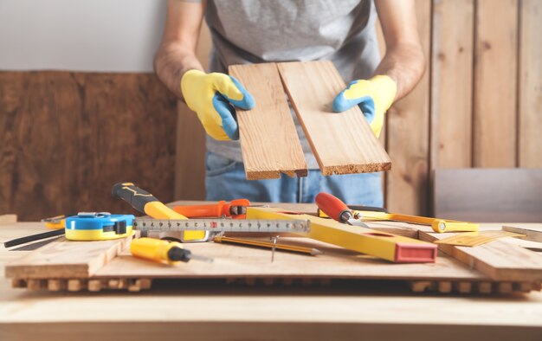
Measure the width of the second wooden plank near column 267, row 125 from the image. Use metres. 0.076 m
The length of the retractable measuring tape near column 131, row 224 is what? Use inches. 10.9 in
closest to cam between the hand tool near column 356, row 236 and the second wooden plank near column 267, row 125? the hand tool
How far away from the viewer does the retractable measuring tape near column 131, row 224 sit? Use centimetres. 83.5 cm
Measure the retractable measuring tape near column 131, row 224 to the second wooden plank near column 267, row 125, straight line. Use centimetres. 26.7 cm
